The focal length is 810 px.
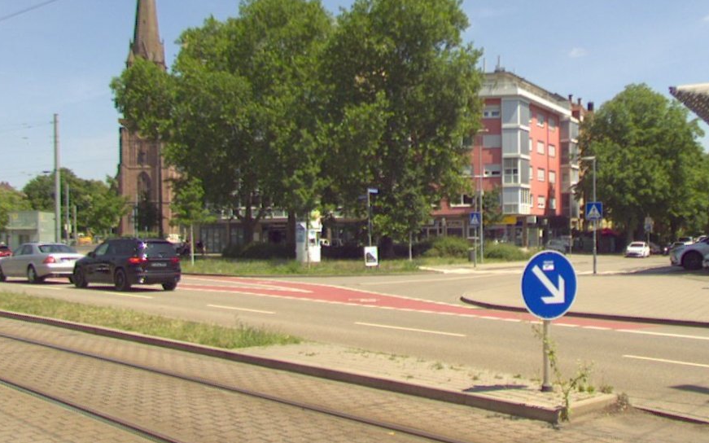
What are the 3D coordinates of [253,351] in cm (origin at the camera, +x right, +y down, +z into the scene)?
(-126, 158, 1028)

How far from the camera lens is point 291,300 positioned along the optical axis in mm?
22916

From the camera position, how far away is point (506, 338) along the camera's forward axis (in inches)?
519

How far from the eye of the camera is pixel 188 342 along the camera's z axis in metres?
11.6

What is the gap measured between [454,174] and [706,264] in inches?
1092

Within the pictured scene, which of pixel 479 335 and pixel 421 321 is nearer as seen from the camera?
pixel 479 335

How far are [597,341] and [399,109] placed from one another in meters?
43.6

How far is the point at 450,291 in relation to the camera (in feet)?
92.2

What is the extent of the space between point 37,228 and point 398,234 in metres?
38.8

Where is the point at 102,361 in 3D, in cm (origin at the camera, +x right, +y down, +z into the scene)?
(-317, 171, 1042)

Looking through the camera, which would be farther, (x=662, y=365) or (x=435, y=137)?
(x=435, y=137)

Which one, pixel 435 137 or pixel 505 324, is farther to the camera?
pixel 435 137

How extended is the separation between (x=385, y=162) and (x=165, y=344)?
45876mm

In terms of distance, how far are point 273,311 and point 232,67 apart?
45028 millimetres

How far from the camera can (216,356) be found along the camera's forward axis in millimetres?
10225

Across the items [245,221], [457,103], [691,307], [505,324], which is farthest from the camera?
[245,221]

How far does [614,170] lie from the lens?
76.1 meters

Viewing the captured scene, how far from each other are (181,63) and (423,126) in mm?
25428

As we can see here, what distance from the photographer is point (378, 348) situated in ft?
38.3

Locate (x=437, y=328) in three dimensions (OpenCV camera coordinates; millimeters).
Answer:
(1547, 1931, 14958)

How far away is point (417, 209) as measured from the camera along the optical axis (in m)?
49.1

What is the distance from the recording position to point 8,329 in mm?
14510

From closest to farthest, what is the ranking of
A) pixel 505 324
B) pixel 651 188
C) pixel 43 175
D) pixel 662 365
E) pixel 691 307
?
pixel 662 365
pixel 505 324
pixel 691 307
pixel 43 175
pixel 651 188
